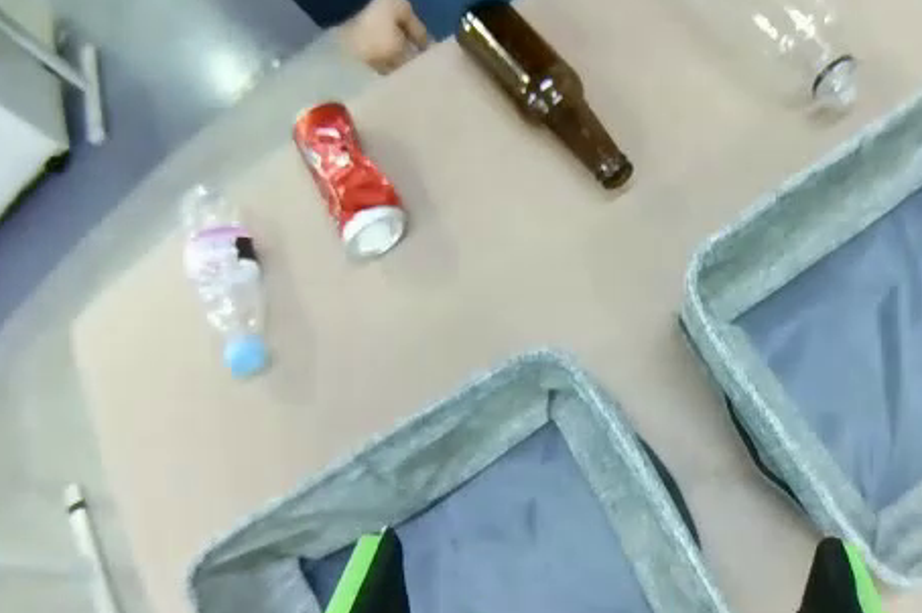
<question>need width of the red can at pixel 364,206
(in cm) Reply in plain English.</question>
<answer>4.2 centimetres wide.</answer>
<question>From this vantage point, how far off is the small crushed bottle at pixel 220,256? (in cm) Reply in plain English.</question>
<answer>Its depth is about 49.7 centimetres.</answer>
